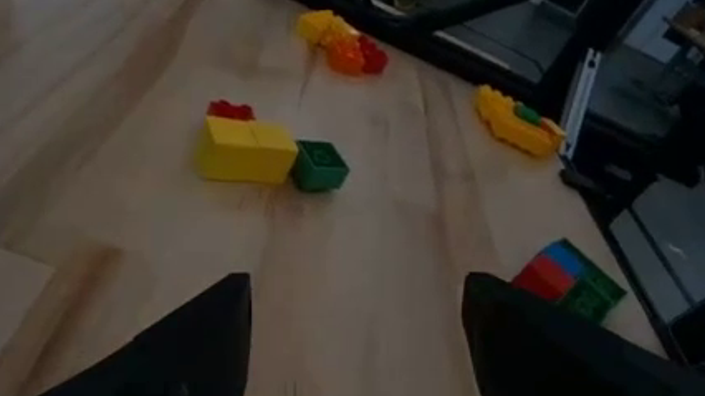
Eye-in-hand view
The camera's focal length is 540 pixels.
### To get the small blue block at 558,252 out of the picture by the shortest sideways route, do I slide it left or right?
right

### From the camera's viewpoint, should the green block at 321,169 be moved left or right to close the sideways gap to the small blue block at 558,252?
right

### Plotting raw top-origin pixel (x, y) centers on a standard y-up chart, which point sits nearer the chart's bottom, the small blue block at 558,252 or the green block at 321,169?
the green block

